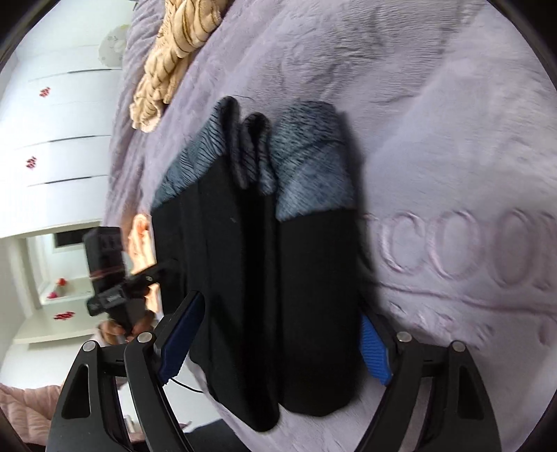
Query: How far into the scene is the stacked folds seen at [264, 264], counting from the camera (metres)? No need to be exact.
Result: ~0.10 metres
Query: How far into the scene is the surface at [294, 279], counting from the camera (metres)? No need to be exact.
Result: ~0.09 metres
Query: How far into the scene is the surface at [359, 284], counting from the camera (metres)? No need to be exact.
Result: ~0.10 metres
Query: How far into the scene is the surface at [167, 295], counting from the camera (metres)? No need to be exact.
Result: ~0.23 metres
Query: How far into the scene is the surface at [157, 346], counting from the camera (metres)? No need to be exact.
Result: ~0.07 metres
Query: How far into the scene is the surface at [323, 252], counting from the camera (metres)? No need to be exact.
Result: ~0.09 metres
